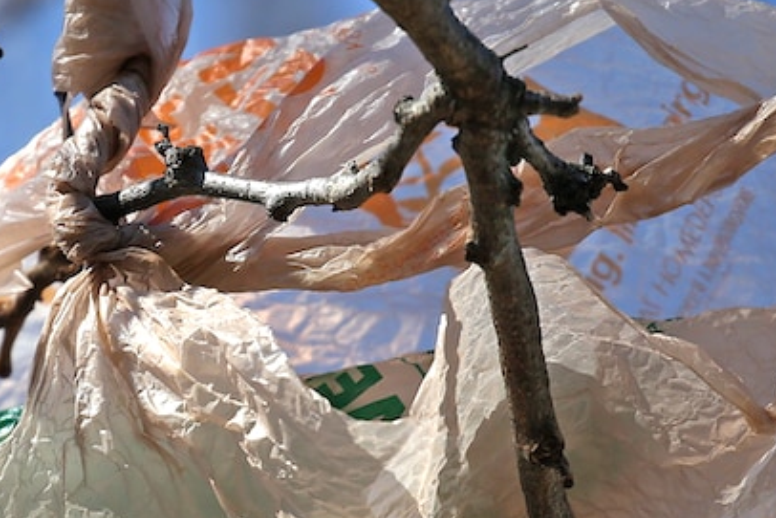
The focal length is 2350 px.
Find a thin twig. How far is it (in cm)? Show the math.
Location: (289, 192)
Opposite edges: (98, 211), (446, 113)
Span in the image = sqrt((446 - 98)^2 + (211 - 113)^2) = 362 px
True span ≈ 8.2 cm
Distance = focal length * true span / span in the image = 2350 * 8.2 / 362 = 53.2 cm
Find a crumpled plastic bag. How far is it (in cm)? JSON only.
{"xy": [258, 431], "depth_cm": 58.2}
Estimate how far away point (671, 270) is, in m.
0.659
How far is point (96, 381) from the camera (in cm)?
60.3
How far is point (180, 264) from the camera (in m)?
0.632
